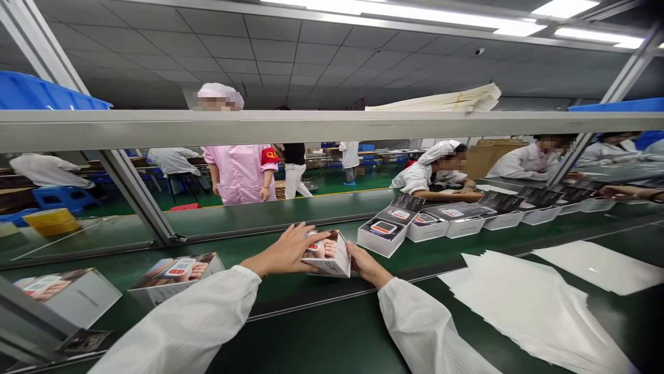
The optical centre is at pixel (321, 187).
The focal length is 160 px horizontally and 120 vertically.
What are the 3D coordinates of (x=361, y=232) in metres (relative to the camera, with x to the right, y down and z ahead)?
(0.133, 0.198, 0.542)

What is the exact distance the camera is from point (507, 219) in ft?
2.126

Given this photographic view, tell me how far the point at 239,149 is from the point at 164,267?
92.3cm

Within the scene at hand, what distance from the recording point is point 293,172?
2039mm

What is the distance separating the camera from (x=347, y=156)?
3162 millimetres

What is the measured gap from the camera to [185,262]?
37.0 centimetres

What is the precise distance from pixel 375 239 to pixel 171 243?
29.49 inches

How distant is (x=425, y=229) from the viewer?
57.6cm

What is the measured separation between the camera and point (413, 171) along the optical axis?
1.101 metres

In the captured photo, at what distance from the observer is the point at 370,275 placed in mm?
376

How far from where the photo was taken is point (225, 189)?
120.9cm

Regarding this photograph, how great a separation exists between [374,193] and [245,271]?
115.6cm

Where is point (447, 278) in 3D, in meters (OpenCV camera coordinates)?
(0.330, 0.316, 0.427)

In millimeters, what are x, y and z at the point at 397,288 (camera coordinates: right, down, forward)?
(153, 269, 327)

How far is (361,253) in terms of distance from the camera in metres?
0.396
